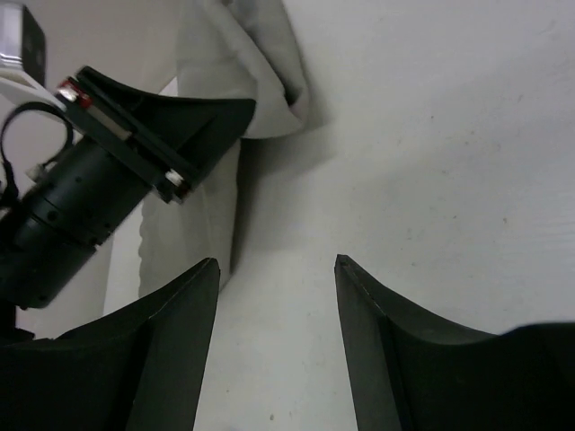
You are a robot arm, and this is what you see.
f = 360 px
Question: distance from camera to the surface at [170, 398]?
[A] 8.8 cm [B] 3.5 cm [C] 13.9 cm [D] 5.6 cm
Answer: [A]

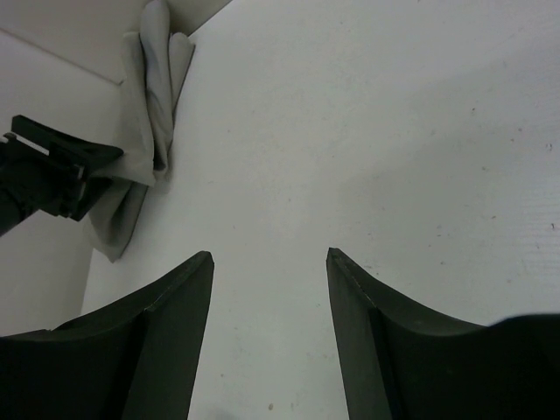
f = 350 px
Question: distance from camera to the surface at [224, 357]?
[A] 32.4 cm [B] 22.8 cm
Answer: [A]

